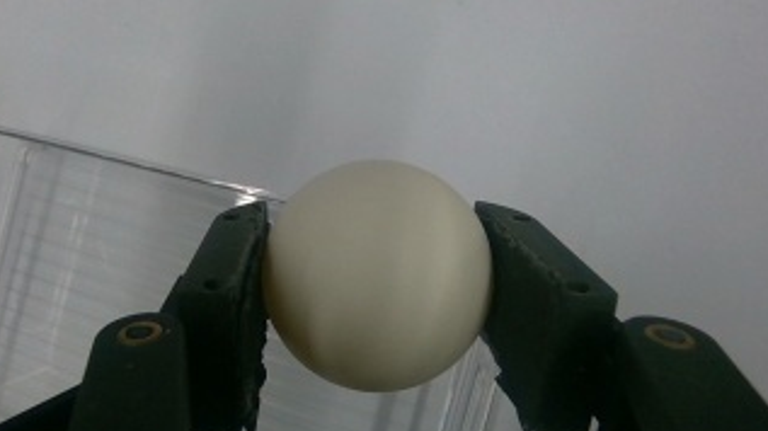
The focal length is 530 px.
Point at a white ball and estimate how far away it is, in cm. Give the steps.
Pixel: (379, 260)
Opposite edges: (265, 276), (490, 276)
Size in pixels = 490 - 265 = 225 px
True size ≈ 3.8 cm
Distance = focal length · true size / size in pixels = 530 · 3.8 / 225 = 9.0 cm
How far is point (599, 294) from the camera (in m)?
0.07
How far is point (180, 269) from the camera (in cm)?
26.7
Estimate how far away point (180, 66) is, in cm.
27.2
